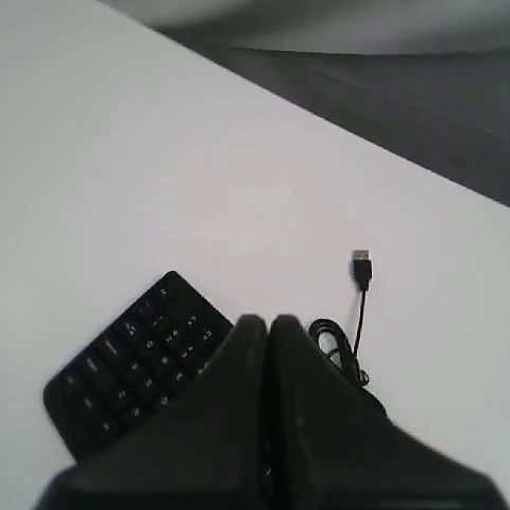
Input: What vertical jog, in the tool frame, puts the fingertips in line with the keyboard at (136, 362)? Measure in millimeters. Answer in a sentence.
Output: Move 159 mm down.
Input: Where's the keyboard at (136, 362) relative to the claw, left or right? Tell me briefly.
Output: Left, judging by the image.
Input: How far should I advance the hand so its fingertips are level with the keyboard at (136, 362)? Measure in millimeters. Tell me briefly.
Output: Estimated 243 mm.
